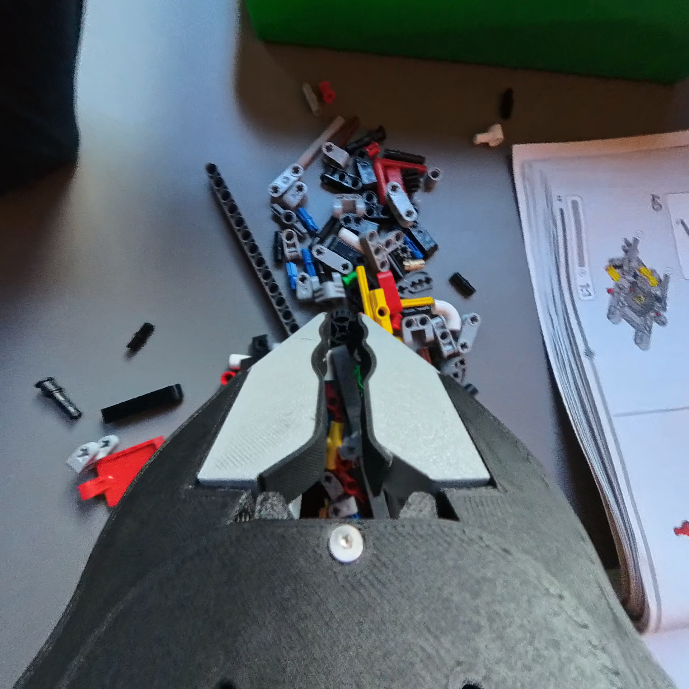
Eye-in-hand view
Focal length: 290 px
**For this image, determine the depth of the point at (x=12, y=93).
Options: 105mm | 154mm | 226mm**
105mm

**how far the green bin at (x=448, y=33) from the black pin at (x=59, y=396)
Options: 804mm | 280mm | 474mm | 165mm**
280mm

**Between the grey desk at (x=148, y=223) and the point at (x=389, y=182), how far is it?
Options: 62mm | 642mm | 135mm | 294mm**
135mm

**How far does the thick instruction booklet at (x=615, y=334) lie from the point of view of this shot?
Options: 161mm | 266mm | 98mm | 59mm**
161mm

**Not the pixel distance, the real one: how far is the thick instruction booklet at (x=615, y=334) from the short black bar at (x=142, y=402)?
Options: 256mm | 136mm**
256mm

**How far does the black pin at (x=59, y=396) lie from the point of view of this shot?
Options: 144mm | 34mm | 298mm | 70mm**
144mm

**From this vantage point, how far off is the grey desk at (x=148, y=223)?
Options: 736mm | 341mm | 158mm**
158mm

